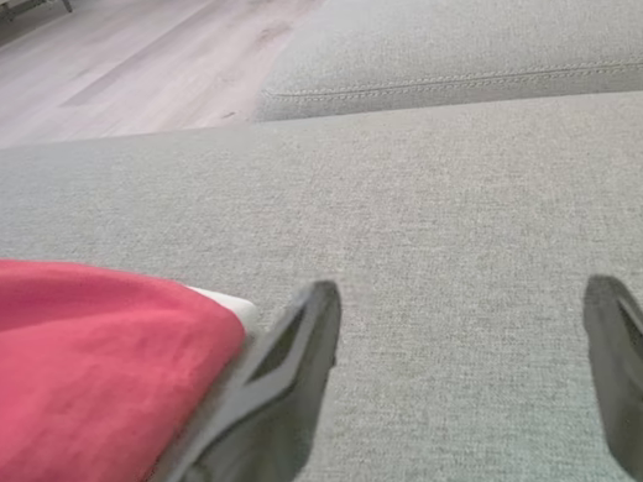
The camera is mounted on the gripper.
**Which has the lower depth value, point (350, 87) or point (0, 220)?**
Point (0, 220) is in front.

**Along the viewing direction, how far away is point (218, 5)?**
That's 253.6 centimeters.

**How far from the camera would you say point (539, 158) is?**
Estimated at 28.2 centimeters.

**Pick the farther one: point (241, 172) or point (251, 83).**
Point (251, 83).

